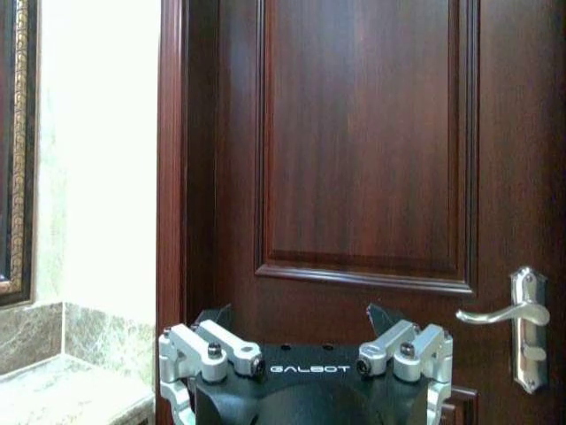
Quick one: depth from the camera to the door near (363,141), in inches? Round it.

About 22 inches from the camera.

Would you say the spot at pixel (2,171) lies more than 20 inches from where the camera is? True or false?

true

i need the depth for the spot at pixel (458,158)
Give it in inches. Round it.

19 inches or so.

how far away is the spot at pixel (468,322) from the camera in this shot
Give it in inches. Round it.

Maybe 19 inches.

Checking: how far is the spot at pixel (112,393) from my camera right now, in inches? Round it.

24 inches, roughly.

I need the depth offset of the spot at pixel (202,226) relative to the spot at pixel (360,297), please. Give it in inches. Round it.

Looks like 4 inches.

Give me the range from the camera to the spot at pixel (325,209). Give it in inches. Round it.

About 23 inches.

